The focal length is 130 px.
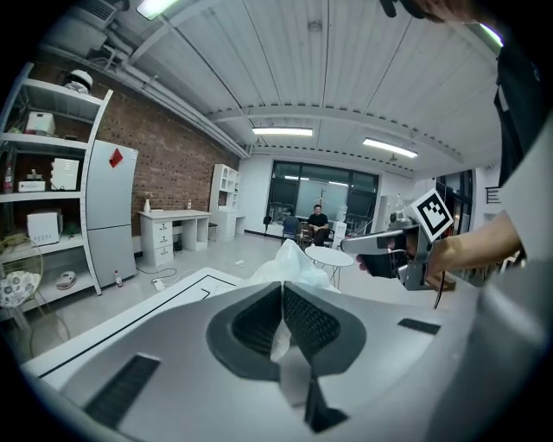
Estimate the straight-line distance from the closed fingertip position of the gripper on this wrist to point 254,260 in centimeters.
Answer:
251.7

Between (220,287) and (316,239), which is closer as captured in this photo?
(220,287)

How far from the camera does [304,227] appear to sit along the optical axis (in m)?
3.541

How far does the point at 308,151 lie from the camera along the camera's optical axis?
3.680m

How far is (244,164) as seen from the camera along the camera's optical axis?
4.159 meters

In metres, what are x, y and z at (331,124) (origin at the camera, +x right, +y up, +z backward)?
(1.071, 1.966, -2.237)

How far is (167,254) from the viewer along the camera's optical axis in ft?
5.265

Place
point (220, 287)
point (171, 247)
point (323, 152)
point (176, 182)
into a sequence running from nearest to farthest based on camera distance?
point (220, 287) < point (171, 247) < point (176, 182) < point (323, 152)

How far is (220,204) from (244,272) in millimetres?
2396

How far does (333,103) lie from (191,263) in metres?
3.509

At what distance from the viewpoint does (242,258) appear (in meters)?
2.416

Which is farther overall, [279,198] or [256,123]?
[279,198]

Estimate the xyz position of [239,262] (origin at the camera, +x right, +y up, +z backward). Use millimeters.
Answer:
(-728, -781, -2260)

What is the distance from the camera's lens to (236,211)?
3395 mm

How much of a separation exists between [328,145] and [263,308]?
3976 mm

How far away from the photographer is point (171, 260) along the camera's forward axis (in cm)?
169.1

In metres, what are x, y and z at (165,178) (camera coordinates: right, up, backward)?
(-2.051, 0.743, -1.839)

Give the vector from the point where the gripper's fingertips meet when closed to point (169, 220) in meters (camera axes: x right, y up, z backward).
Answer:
(-1.649, 0.037, -1.498)

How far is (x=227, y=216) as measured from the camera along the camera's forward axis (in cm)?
301.3

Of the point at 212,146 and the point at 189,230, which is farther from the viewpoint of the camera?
the point at 212,146

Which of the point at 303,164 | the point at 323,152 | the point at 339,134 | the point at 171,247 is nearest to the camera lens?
the point at 171,247

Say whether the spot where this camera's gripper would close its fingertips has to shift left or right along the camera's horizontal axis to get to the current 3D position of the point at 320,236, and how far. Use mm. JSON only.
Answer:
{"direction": "right", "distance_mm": 945}

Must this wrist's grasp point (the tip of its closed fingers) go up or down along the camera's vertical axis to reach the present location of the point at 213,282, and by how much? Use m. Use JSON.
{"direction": "down", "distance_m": 0.170}

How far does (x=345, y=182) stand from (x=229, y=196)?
372.9cm

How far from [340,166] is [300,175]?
133.9 centimetres

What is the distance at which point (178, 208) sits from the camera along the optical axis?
2.260 meters

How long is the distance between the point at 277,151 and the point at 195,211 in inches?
116.28
